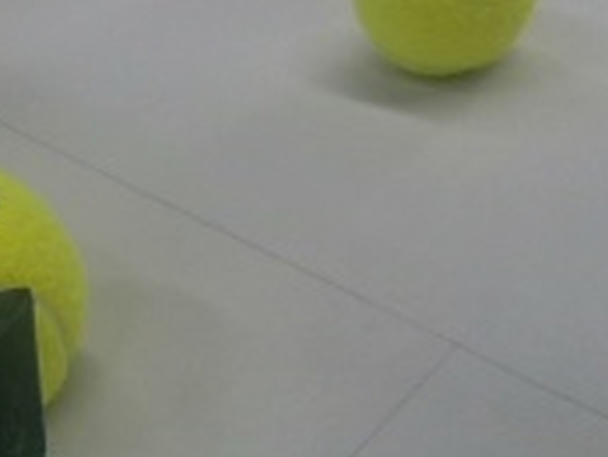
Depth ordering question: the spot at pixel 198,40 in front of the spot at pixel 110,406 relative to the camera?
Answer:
No.
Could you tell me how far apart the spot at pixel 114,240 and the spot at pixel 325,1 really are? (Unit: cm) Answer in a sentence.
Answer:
The estimated distance from the spot at pixel 325,1 to the spot at pixel 114,240 is 18.5 cm.
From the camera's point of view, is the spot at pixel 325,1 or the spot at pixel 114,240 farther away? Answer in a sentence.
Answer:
For the spot at pixel 114,240 versus the spot at pixel 325,1, the deeper object is the spot at pixel 325,1.
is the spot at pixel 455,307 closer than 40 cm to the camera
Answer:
Yes.
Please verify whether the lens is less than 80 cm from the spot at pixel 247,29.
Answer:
Yes.
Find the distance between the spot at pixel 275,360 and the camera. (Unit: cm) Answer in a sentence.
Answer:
The z-distance from the camera to the spot at pixel 275,360 is 19.2 cm.
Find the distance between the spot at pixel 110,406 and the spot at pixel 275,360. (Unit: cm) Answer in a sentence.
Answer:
The distance separating the spot at pixel 110,406 and the spot at pixel 275,360 is roughly 4.3 cm.
